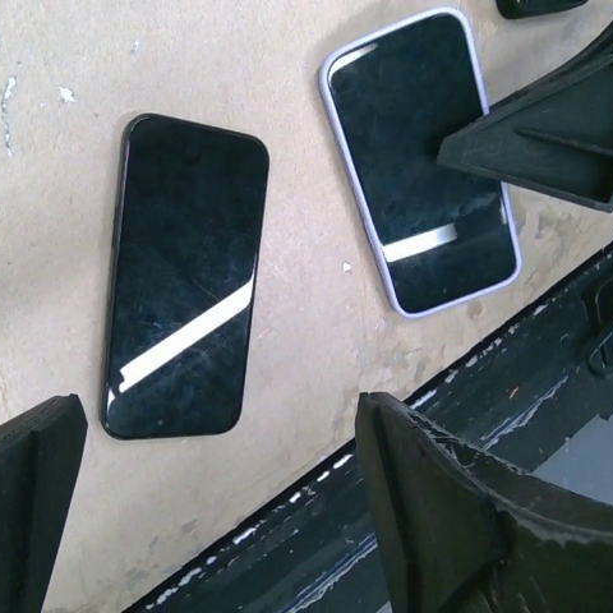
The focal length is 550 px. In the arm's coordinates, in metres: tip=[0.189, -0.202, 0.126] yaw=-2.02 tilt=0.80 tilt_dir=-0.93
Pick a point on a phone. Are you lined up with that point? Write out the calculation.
Phone: at (196, 166)
Where the gripper would land if it went straight down: (127, 335)
Gap right in the image: about 0.033 m
Gap up in the image: about 0.075 m
Image right, in the arm's axes = (cos(yaw), sin(yaw)) = (cos(-2.02), sin(-2.02)) = (-0.434, -0.901)
Image up, in the arm's axes = (-sin(yaw), cos(yaw)) = (0.901, -0.434)
Move = gap right * image right + gap up * image up = 0.033 * (-0.434, -0.901) + 0.075 * (0.901, -0.434) = (0.053, -0.062) m
Target = tip + move = (0.189, -0.202) + (0.053, -0.062) = (0.242, -0.264) m
Distance to move = sqrt(0.053^2 + (-0.062)^2) = 0.082 m
Lined up (within 0.02 m)? 0.082 >= 0.02, so no
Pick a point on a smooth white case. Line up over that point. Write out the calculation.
Smooth white case: at (349, 47)
Where the gripper would land if it went straight down: (127, 335)
Gap right in the image: about 0.112 m
Gap up in the image: about 0.136 m
Image right, in the arm's axes = (cos(yaw), sin(yaw)) = (cos(-2.02), sin(-2.02)) = (-0.434, -0.901)
Image up, in the arm's axes = (-sin(yaw), cos(yaw)) = (0.901, -0.434)
Move = gap right * image right + gap up * image up = 0.112 * (-0.434, -0.901) + 0.136 * (0.901, -0.434) = (0.074, -0.160) m
Target = tip + move = (0.189, -0.202) + (0.074, -0.160) = (0.263, -0.362) m
Distance to move = sqrt(0.074^2 + (-0.160)^2) = 0.176 m
Lined up before moving (within 0.02 m)? 0.176 >= 0.02, so no
